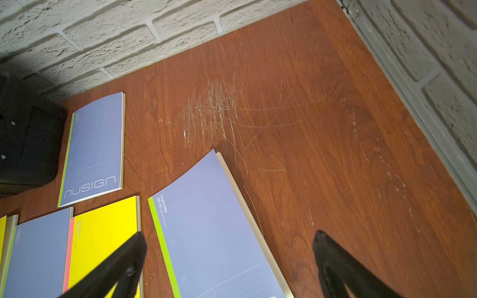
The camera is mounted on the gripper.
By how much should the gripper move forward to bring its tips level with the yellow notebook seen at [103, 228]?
Roughly 5.4 inches.
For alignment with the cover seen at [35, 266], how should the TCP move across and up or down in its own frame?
14.1 inches left and 9.0 inches down.
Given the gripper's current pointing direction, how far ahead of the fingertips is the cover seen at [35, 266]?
4.5 inches in the pointing direction.
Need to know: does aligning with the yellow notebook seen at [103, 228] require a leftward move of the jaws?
Yes.
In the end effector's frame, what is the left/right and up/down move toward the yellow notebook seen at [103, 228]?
Move the gripper 9.0 inches left and 6.3 inches down.
